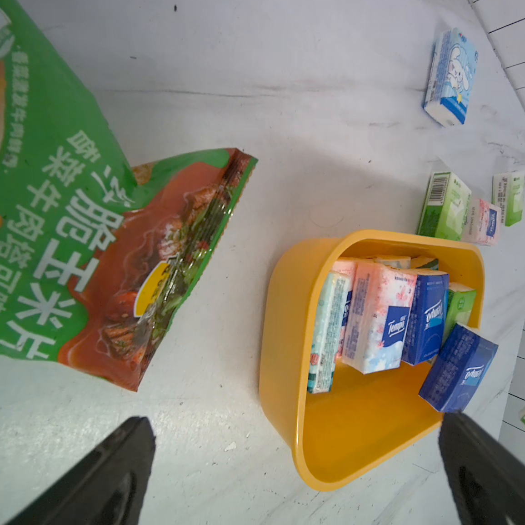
Estimate how far the box at x=462, y=364 sits to the left or right of the gripper tips. Right: 15.2 centimeters.
As viewed from the wrist camera, by how much is the snack bag at x=19, y=249 above or below the gripper's line? Up: 4.3 centimeters.
Horizontally speaking, is the snack bag at x=19, y=249 right of the tool tip? Reply YES or NO. NO.
Tell me whether the jaws would still fall short of the box at x=462, y=364 once pushed 20 centimeters along their axis. Reply YES or NO. NO.
